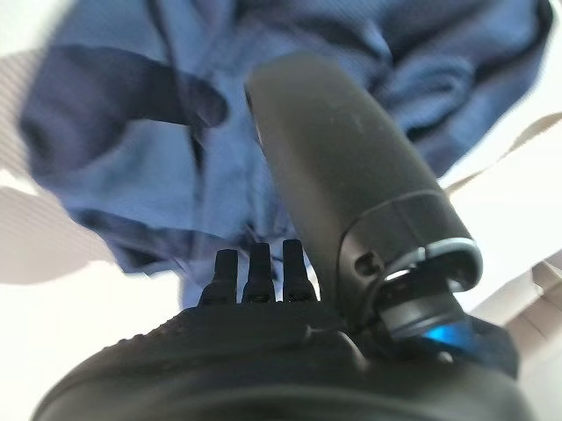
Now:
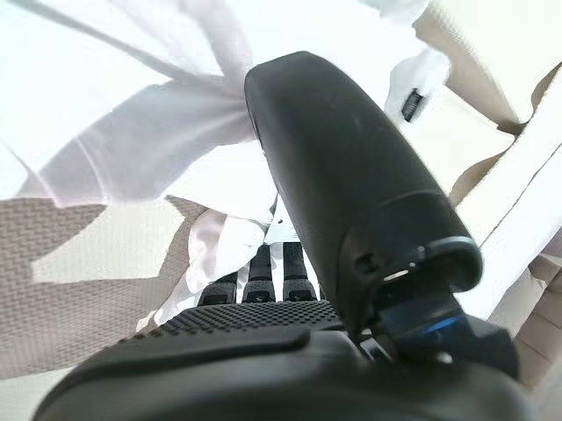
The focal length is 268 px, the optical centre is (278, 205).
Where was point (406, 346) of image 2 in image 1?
on the gripper
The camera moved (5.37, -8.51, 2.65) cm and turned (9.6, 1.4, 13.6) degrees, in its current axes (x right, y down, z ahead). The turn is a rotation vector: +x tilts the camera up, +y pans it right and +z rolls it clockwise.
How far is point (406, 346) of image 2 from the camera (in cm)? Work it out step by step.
Same point in image 1: it moves with the camera, so can't triangulate
Depth by eye ≈ 4.9 cm
